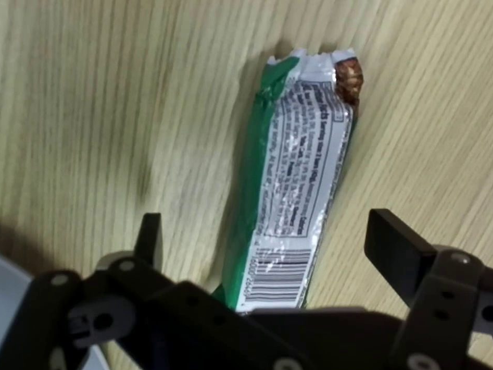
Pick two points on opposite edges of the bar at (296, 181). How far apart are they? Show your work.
Physical span: about 4.1 cm
Endpoints: (240, 171), (335, 188)
Apparent span = sqrt((335 - 240)^2 + (188 - 171)^2) = 97 px
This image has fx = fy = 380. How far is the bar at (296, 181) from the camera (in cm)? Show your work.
Depth = focal length * physical span / apparent span = 380 * 4.1 / 97 = 16.1 cm
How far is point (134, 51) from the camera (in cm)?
15.8
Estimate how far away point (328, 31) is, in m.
0.16
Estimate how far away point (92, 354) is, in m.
0.21
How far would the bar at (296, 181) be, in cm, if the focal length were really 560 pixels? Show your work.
Depth = focal length * physical span / apparent span = 560 * 4.1 / 97 = 23.7 cm
